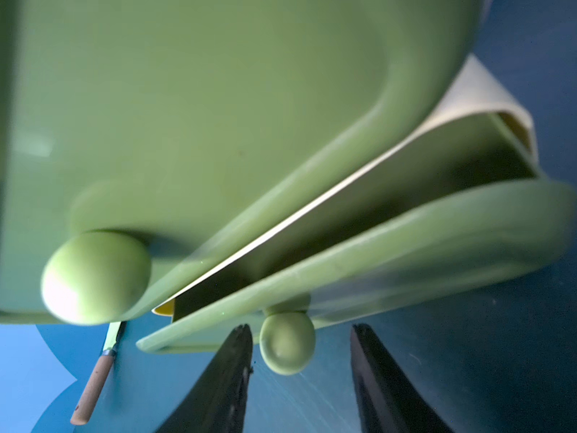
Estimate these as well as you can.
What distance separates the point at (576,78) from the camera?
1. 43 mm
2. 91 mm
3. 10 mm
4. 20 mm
2
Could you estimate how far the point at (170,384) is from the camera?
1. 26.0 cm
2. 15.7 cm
1
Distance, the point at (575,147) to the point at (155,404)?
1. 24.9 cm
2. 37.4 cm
2
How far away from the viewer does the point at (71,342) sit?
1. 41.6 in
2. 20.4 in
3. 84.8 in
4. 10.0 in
2
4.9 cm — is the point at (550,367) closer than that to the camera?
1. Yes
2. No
2
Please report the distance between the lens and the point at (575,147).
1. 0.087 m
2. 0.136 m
1
